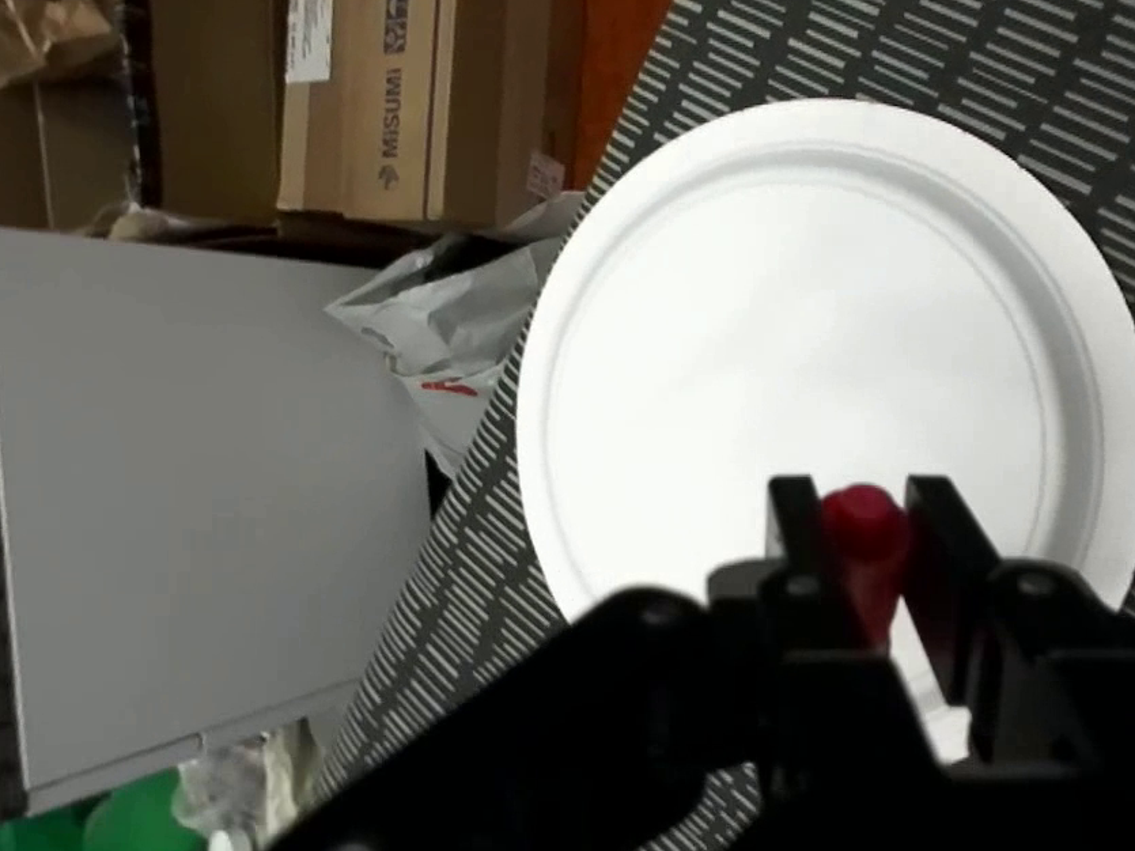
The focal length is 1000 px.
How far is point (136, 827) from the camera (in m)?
1.396
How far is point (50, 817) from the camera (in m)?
1.416
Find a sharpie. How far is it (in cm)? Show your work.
Location: (866, 528)
Edges: (852, 486), (895, 610)
Size in the image = √((895 − 852)² + (610 − 486)²) = 131 px
Real size ≈ 2.1 cm
Distance = focal length × real size / size in the image = 1000 × 2.1 / 131 = 16.0 cm
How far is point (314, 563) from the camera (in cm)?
105.8
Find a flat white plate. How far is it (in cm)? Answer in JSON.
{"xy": [806, 309], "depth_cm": 37.7}
